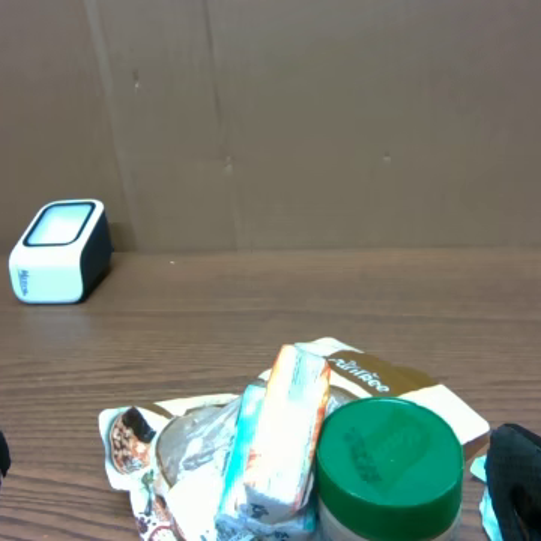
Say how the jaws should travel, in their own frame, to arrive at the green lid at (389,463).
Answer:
2.3 inches right, 3.7 inches down, 3.3 inches forward.
